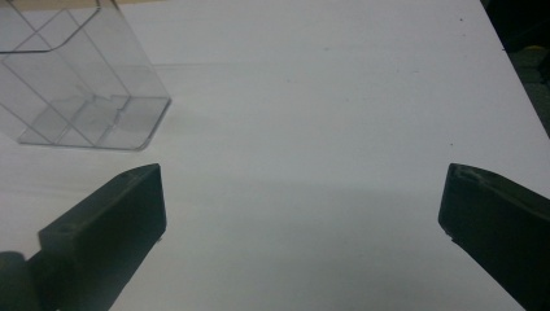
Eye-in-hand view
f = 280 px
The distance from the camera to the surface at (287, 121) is 215 millimetres.
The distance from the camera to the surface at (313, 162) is 188 millimetres.
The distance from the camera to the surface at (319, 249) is 154 millimetres.
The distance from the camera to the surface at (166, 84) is 266 millimetres.
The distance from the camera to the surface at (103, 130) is 214 millimetres.
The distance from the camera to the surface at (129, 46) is 197 millimetres.
